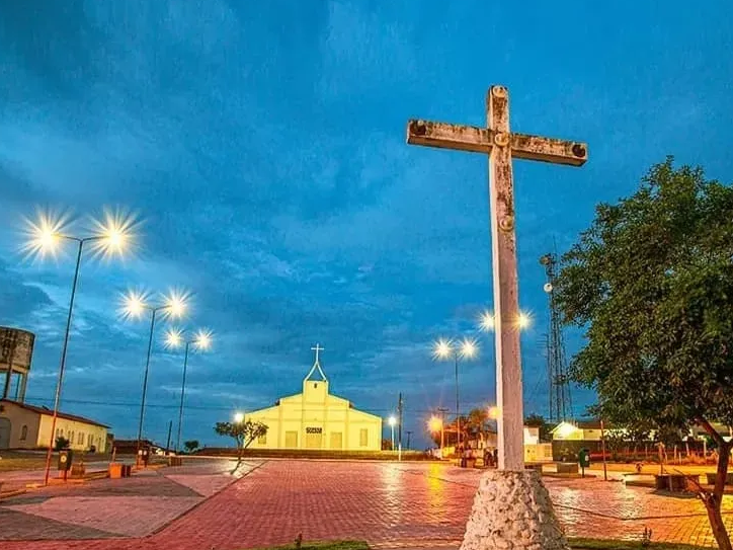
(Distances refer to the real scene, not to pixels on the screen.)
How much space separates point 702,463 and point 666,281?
4108cm

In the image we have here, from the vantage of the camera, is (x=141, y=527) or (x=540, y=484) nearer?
(x=540, y=484)

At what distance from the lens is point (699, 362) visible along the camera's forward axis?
19.0ft

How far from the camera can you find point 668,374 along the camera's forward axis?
6251 mm

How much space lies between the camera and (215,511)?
1551cm

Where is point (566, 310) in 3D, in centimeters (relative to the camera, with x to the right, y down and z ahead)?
(282, 51, 806)

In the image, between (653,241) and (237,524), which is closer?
(653,241)

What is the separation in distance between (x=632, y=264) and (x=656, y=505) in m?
12.3

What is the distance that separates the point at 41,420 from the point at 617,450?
213 feet

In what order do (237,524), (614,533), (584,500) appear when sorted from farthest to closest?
(584,500) → (237,524) → (614,533)

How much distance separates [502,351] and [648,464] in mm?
43292

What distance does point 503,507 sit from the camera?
20.1ft

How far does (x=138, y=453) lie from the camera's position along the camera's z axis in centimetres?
3706

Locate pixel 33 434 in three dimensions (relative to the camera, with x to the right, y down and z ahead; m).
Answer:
(-33.11, 16.05, 60.10)

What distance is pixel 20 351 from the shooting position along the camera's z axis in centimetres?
6226

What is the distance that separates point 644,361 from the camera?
649 cm

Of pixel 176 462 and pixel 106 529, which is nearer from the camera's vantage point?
pixel 106 529

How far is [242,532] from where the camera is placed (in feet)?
39.5

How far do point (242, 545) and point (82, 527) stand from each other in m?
4.12

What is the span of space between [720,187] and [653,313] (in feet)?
6.16

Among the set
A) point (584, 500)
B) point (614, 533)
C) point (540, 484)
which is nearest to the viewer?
point (540, 484)

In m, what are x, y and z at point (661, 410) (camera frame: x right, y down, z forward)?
(3.44, 1.58, 6.55)

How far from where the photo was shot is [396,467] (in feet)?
138
